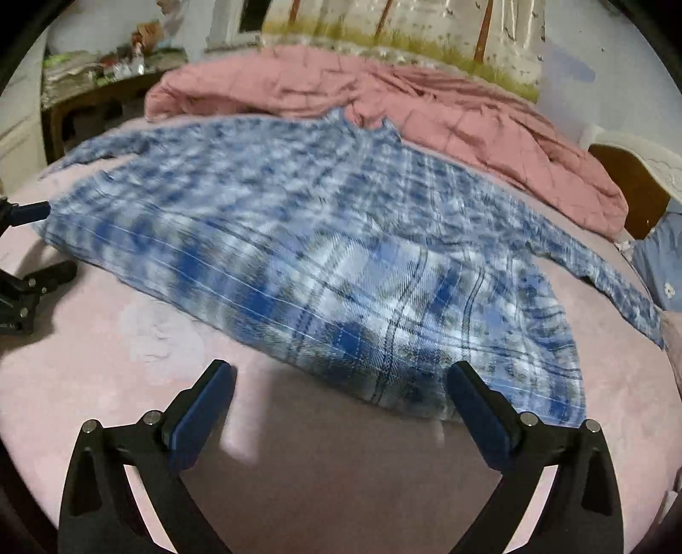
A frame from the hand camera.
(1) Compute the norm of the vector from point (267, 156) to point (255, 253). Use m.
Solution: Around 0.277m.
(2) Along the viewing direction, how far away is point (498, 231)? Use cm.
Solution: 29.0cm from the camera.
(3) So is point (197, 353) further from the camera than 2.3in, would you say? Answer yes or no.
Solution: Yes.
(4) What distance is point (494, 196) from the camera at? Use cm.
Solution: It's about 40.8cm away.
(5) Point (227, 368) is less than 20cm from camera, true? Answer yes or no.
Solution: Yes.
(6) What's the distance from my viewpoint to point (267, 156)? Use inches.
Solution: Around 12.8in.
